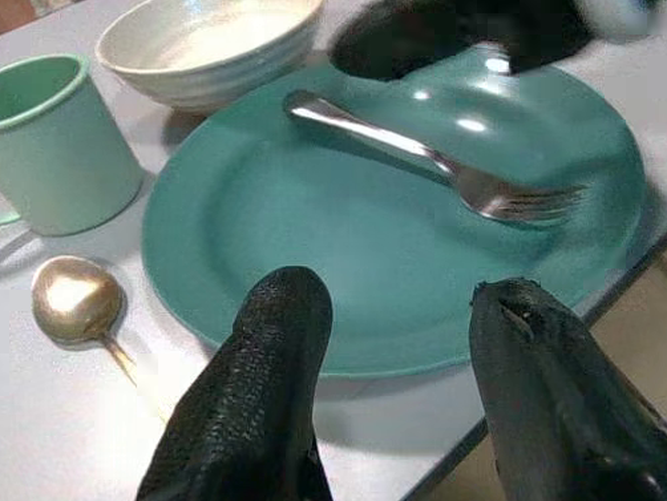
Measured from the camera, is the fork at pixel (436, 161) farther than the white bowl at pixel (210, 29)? Nope
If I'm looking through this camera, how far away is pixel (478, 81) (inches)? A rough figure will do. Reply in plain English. From the lens, pixel (478, 81) is about 12 in away.
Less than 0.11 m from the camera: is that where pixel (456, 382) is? Nope
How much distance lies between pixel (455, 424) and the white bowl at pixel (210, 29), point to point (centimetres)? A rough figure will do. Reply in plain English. From pixel (455, 424) to the white bowl at pixel (210, 29) it is 34 cm.
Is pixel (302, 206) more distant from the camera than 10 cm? Yep
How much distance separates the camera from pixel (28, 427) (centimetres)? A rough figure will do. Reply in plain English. From the viewpoint of this photo, pixel (28, 427) is 24 cm away.
